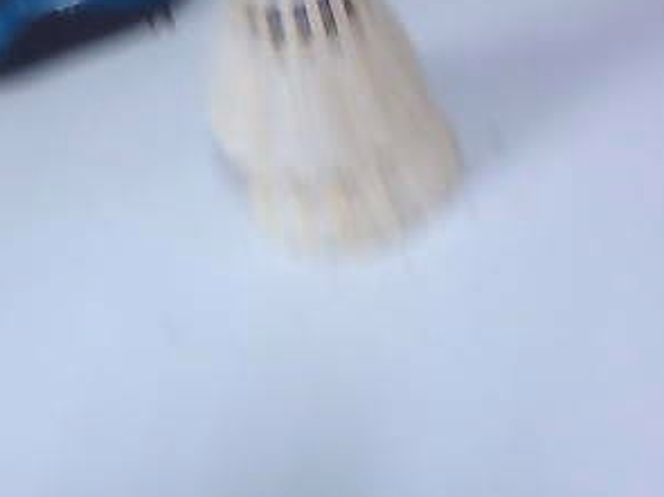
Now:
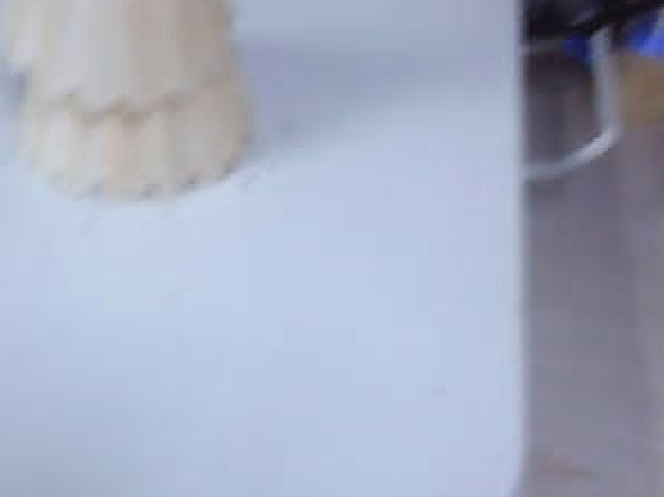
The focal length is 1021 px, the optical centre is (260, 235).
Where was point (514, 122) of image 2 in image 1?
out of view
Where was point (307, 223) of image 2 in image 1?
[539, 237]
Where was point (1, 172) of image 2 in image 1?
[242, 251]
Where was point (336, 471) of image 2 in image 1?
[629, 490]
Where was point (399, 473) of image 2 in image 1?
out of view
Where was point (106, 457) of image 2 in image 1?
out of view
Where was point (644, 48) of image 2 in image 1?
out of view
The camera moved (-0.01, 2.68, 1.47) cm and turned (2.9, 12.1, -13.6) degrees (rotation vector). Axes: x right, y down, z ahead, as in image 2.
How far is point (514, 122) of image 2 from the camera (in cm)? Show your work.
Same point in image 1: out of view, so can't triangulate
Depth by eye ≈ 29.0 cm
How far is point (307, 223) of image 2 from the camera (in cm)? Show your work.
Same point in image 1: (539, 237)
Lens distortion: small
With the camera's turn undone = (539, 237) rotated by (-2.9, -12.1, 13.6) degrees = (305, 326)
Parallax in y = 326 − 223 = 103 px
Pixels from centre = 326 − 235 = 91 px
Depth = (focal length × move down − pixels from centre × move ahead) / parallax = (1021 × 2.68 − 91 × 1.47) / 103 = (2736.28 − 133.77) / 103 = 2602.51 / 103 = 25.3 cm
